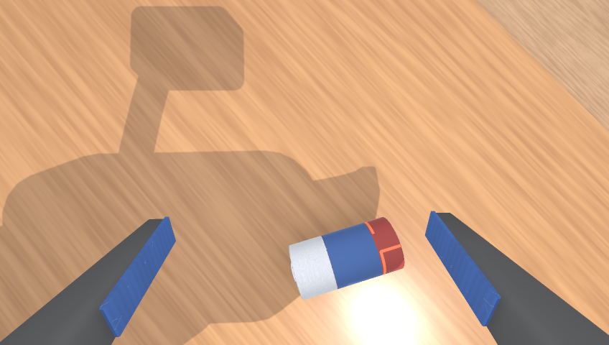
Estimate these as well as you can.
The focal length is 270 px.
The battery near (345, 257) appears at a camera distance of 12.0cm.
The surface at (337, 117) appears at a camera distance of 15.3cm.
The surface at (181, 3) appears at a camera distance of 16.0cm.
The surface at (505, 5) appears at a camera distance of 94.0cm.
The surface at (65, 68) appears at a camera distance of 15.4cm.
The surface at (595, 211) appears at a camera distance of 15.0cm.
